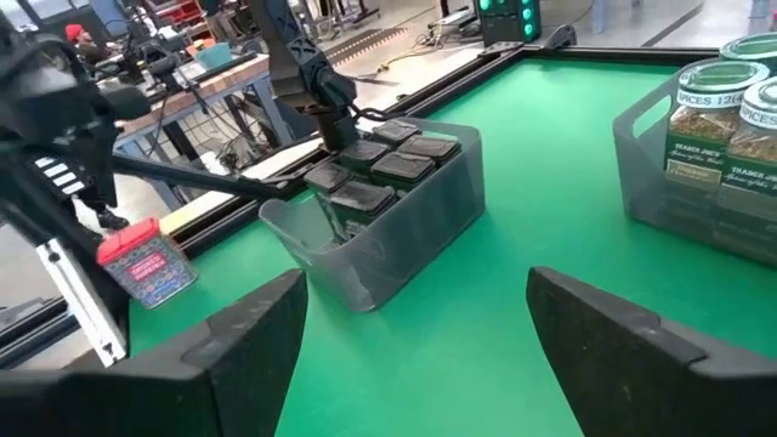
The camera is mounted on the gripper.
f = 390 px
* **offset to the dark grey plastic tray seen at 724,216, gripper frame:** 0.216 meters to the right; 0.036 meters down; 0.152 meters forward.
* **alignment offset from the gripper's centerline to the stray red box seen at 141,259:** 0.281 meters to the left; 0.134 meters down.
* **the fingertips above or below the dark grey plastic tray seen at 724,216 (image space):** Below.
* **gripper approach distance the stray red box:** 0.285 meters.
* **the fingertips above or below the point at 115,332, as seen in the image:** Above.
